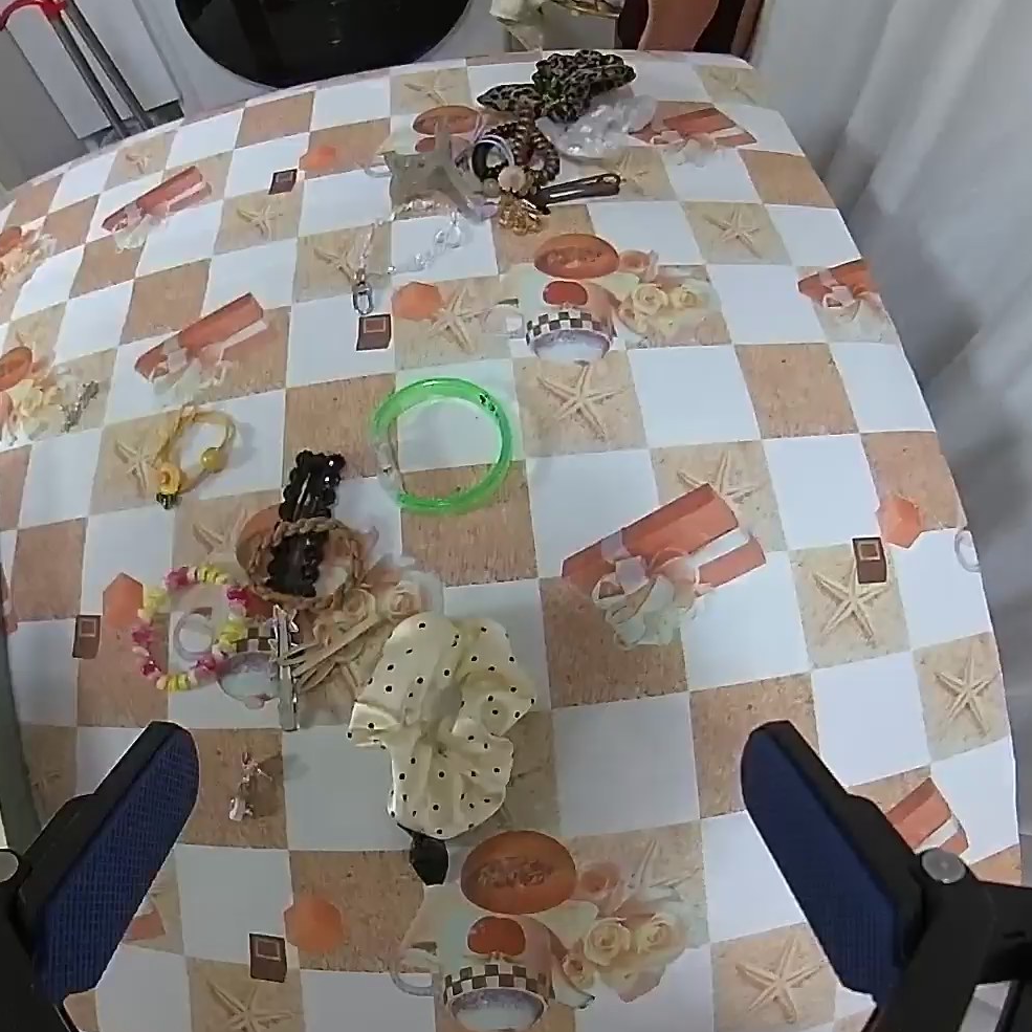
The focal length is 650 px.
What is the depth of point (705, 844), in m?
0.267
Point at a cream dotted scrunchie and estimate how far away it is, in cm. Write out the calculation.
Pixel: (445, 693)
Edge pixels: (405, 827), (468, 620)
Span in the image = √((468 − 405)² + (827 − 620)²) = 216 px
True span ≈ 9.3 cm
Depth = focal length × true span / span in the image = 650 × 9.3 / 216 = 28.0 cm
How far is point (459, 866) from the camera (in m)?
0.276
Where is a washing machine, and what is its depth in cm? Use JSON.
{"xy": [260, 7], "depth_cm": 73.0}
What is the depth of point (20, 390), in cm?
38.8
